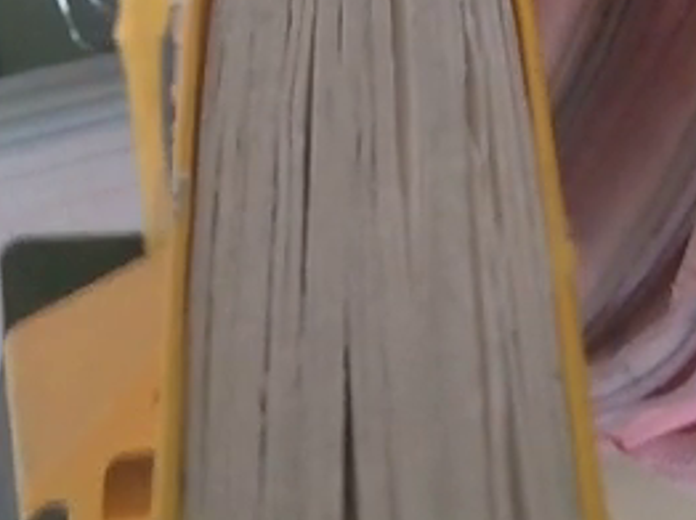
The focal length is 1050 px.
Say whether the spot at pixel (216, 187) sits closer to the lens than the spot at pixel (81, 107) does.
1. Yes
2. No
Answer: 1. Yes
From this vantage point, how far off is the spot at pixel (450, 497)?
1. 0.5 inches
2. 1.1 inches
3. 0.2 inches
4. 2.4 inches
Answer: 4. 2.4 inches
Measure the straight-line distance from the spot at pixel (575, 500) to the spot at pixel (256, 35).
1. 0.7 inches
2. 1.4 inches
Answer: 2. 1.4 inches
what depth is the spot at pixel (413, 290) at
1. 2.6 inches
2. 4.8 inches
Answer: 1. 2.6 inches
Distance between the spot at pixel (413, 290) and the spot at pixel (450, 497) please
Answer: 0.5 inches
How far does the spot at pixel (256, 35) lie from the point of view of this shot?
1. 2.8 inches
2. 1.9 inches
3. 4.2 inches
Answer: 1. 2.8 inches
